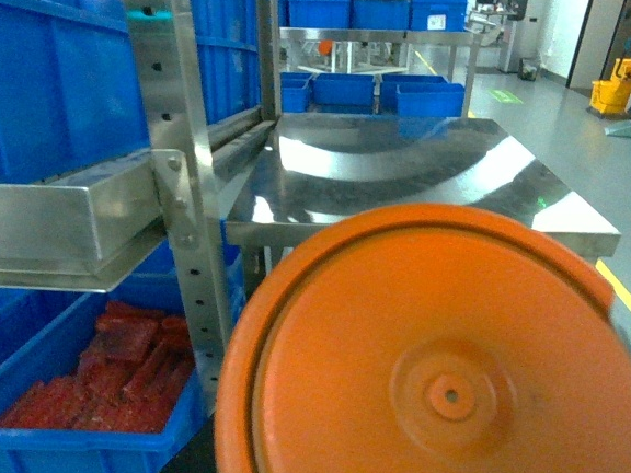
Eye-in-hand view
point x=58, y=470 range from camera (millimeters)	657
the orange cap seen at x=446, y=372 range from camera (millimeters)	148
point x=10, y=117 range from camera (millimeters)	419
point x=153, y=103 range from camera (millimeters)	467
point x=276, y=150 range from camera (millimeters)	906
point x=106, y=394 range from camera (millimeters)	822
